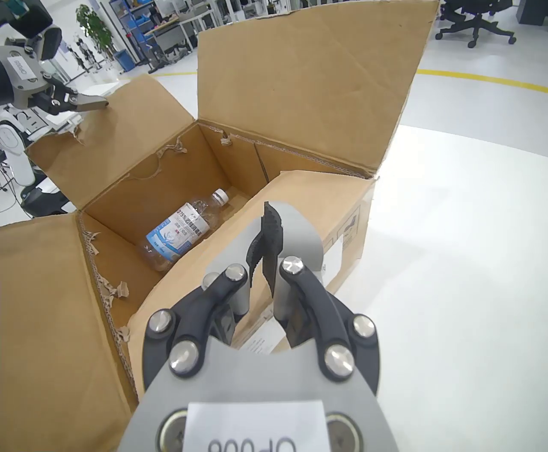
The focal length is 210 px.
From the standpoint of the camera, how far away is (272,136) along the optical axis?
0.250m

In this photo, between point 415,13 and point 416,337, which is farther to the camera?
point 416,337

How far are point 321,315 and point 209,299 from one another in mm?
40

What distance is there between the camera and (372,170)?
175mm

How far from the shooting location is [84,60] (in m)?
4.308

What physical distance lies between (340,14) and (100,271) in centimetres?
34.1

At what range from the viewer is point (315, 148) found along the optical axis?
215 mm

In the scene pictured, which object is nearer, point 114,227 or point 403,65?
point 403,65

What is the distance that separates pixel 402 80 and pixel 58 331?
1.083ft

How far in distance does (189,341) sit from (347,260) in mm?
200

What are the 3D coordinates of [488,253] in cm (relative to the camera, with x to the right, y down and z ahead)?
(28.4, 4.9, 24.1)

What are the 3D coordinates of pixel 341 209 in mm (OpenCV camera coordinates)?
(58, -5, 163)

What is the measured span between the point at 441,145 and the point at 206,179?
0.440 metres

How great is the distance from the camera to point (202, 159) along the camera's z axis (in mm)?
364

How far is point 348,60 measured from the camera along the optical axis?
177mm

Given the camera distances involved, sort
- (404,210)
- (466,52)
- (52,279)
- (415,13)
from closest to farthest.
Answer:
1. (415,13)
2. (52,279)
3. (404,210)
4. (466,52)

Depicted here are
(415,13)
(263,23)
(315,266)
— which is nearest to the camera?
(315,266)

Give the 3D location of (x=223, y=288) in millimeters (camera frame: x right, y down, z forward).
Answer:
(-17, 28, 78)

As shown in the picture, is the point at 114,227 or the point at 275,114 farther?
the point at 114,227

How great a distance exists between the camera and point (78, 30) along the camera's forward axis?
3938 mm

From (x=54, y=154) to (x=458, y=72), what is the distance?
2.402 m

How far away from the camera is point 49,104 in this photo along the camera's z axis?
24.5 centimetres

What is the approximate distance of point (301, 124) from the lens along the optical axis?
0.222 m
